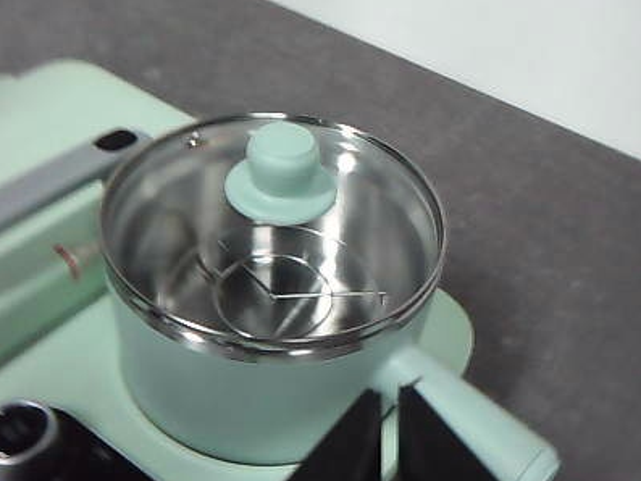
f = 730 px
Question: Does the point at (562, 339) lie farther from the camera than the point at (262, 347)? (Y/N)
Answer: Y.

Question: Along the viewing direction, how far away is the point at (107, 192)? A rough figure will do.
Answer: Close to 0.33 m.

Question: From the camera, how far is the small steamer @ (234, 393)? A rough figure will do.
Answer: 0.31 m or so.

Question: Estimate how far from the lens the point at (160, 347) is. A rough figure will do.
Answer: I'd say 0.30 m.

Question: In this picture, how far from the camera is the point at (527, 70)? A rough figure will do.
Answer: Roughly 0.68 m.

